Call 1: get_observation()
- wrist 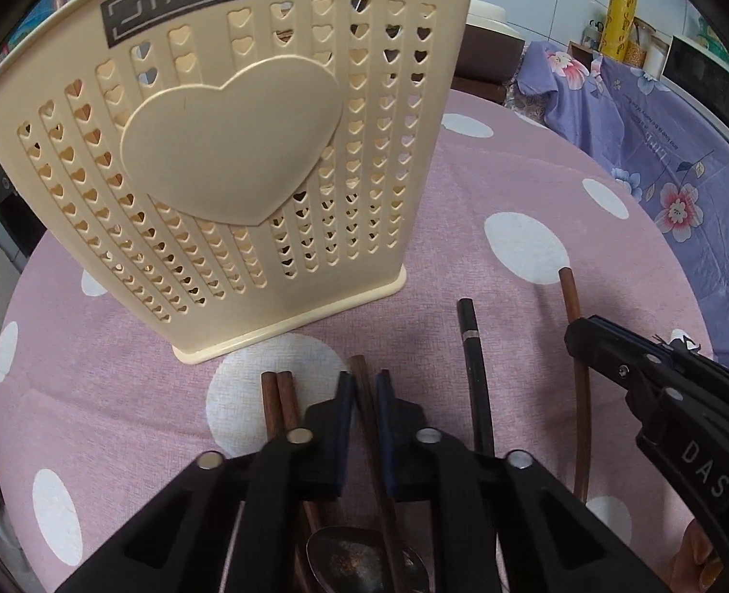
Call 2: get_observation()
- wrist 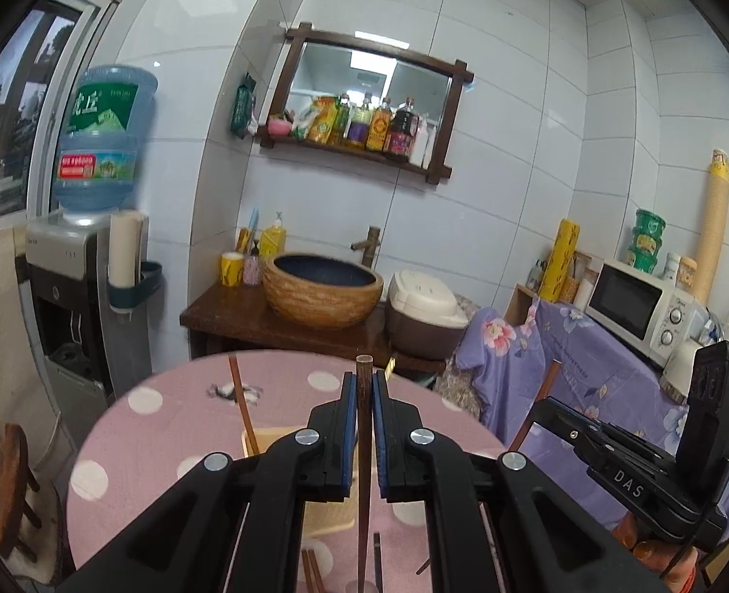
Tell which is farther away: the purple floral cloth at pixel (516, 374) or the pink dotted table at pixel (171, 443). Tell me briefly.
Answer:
The purple floral cloth is the farther one.
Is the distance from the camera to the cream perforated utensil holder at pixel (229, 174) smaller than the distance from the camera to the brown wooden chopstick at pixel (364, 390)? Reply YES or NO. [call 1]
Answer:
YES
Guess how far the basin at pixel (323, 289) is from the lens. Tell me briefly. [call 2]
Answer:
76.4cm or so.
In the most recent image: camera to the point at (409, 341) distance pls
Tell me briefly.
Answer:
About 79.6cm.
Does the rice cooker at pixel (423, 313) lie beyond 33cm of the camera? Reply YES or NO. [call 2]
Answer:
YES
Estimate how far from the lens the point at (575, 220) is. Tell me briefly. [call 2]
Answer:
Roughly 113.2cm from the viewpoint.
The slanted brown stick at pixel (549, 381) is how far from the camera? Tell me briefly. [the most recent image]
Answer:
Approximately 17.0cm.
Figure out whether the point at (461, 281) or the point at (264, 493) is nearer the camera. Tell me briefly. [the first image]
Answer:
The point at (264, 493), I think.
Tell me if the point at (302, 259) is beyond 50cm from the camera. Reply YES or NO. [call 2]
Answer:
YES
